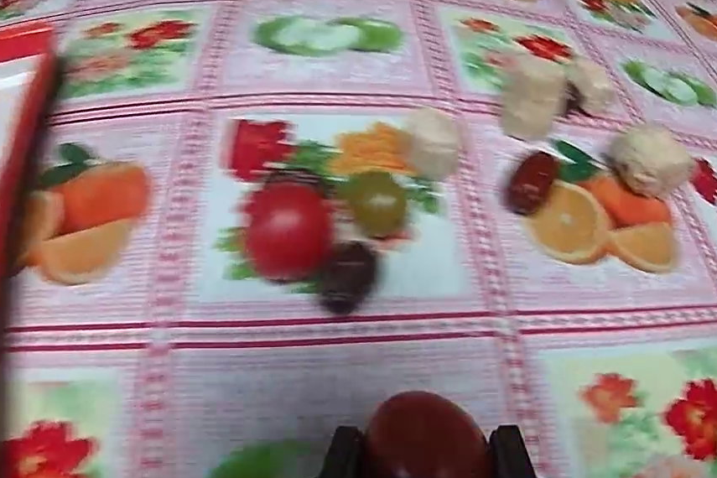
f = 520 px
**Question:** If the green fruit located at (377, 200) were perfectly sharp in this shot, would any blur on the dark red tomato located at (429, 460) come from it being in front of the focus or behind the focus?
**Answer:** in front of the focus

**Question:** To reach the red-rimmed white tray located at (4, 267) from the image centre, should the gripper move towards or away from the image's right edge?
**Answer:** away from

**Question:** Zoomed in at the bottom of this image and scrolling up, which of the dark red tomato located at (429, 460) or the green fruit located at (377, 200) comes into view first?
**Answer:** the dark red tomato

